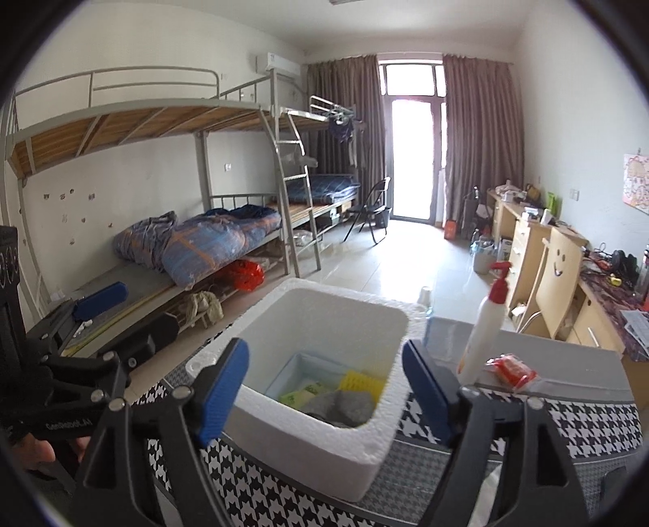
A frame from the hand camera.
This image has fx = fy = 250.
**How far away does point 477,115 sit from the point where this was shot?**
2.43 m

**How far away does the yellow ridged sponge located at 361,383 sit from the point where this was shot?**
0.28 m

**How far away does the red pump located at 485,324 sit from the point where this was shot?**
0.27 m

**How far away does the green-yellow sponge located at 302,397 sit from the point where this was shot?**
0.27 m

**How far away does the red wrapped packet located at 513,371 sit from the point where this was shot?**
0.30 m

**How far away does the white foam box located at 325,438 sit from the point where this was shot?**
0.13 m

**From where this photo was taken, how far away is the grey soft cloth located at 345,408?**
0.25 m

